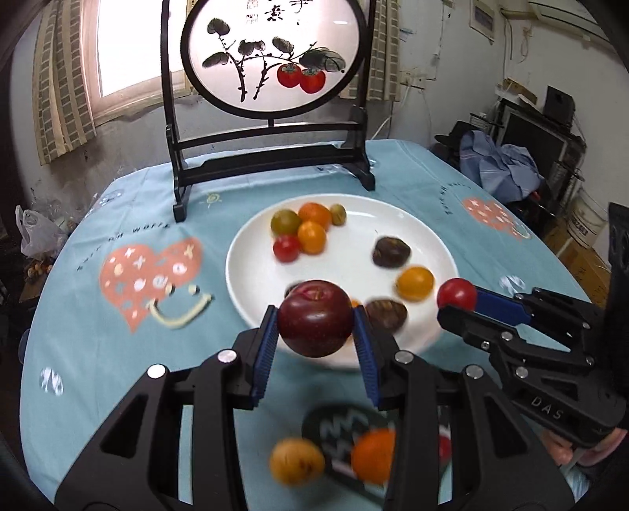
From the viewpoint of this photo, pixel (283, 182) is 16.9 in away.
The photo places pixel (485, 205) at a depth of 15.7 in.
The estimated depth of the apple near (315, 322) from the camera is 4.1 in.
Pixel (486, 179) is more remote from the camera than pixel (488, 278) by 22.2 in.
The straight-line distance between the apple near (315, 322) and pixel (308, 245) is 7.1 in.
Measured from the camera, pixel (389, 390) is 2.6 in away.
